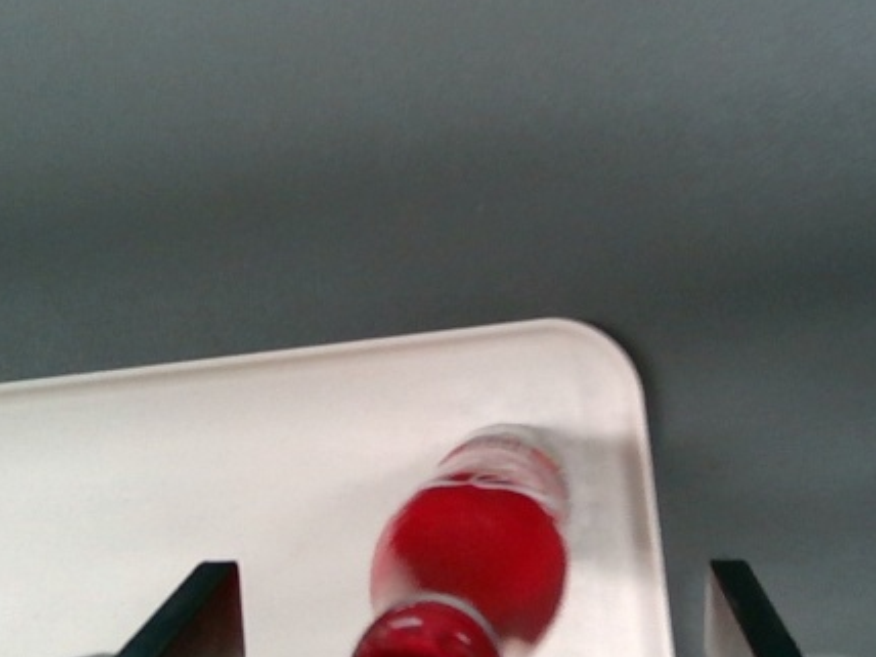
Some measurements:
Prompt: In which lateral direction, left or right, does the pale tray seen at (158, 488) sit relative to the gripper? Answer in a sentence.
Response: With the gripper as reference, the pale tray seen at (158, 488) sits to the left.

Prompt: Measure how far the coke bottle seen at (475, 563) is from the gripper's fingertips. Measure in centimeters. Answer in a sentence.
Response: The coke bottle seen at (475, 563) lies roughly 4.7 centimeters from the fingertips.

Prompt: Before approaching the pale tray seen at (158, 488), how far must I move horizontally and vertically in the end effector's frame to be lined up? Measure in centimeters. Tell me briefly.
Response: It's 13.4 centimeters left and 4.0 centimeters down.

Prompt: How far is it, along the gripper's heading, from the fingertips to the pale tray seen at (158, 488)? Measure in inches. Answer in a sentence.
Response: The forward offset of the pale tray seen at (158, 488) from the gripper's fingertips along the gripper's pointing direction is 6.1 inches.

